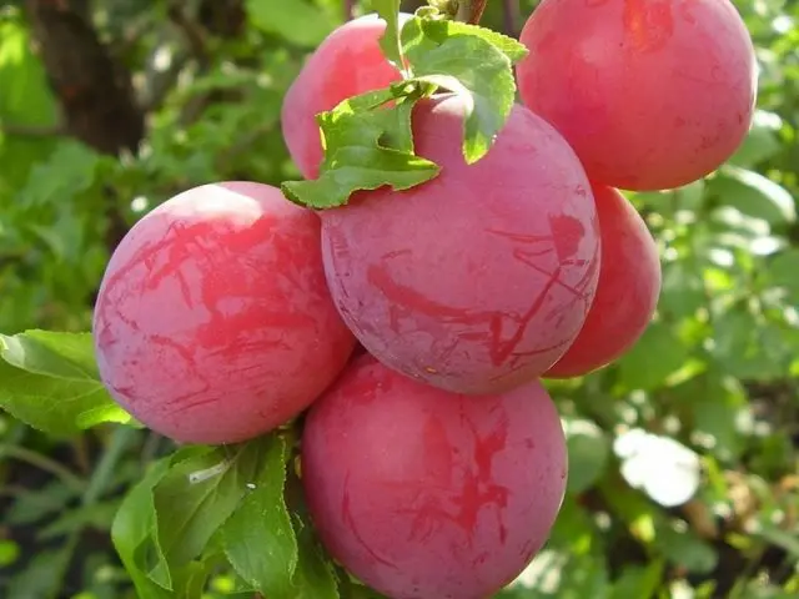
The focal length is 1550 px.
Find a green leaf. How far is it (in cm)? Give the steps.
Position in the image: (365, 150)
Endpoints: (301, 204), (420, 96)
Apparent span = sqrt((420 - 301)^2 + (204 - 96)^2) = 161 px
Real span ≈ 2.8 cm
Distance = focal length * real span / apparent span = 1550 * 2.8 / 161 = 27.0 cm
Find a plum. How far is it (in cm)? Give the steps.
Position in the image: (470, 257)
Endpoints: (380, 360), (567, 145)
Apparent span = sqrt((567 - 380)^2 + (360 - 145)^2) = 285 px
Real span ≈ 4.9 cm
Distance = focal length * real span / apparent span = 1550 * 4.9 / 285 = 26.6 cm
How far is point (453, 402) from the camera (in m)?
0.30
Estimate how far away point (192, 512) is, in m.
0.31
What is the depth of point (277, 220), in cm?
29.5
